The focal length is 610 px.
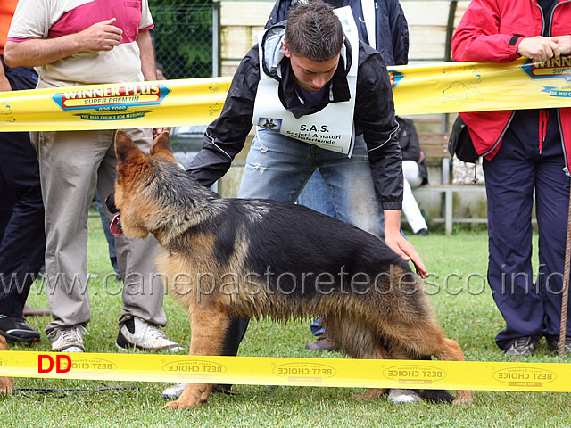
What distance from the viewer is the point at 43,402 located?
3.20 meters

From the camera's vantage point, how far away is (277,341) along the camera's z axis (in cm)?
457

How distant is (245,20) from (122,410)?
26.7ft

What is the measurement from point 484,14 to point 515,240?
5.12 ft

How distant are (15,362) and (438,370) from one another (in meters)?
2.16

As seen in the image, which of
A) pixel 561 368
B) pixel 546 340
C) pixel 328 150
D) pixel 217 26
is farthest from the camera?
pixel 217 26

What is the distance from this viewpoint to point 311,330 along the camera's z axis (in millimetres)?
4727

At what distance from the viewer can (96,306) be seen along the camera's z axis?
5.63 meters

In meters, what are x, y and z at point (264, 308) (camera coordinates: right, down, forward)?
(-0.11, 0.50, 3.26)

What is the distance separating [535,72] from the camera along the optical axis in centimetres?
428

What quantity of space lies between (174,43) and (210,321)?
461 inches

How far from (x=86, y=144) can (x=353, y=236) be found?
2.04 m

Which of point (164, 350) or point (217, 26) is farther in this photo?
point (217, 26)

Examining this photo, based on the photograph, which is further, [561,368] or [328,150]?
[328,150]

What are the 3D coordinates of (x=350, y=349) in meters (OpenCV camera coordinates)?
(0.37, 0.78, 3.53)

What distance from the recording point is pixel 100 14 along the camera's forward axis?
13.3ft

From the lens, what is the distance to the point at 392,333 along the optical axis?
3194mm

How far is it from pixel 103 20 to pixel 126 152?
1.31m

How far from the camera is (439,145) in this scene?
11.6 metres

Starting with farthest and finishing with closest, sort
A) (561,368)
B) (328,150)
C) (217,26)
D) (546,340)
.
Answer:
(217,26) → (546,340) → (328,150) → (561,368)

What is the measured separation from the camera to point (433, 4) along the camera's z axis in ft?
34.6

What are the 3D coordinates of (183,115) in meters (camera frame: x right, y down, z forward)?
(-0.79, -0.77, 4.77)
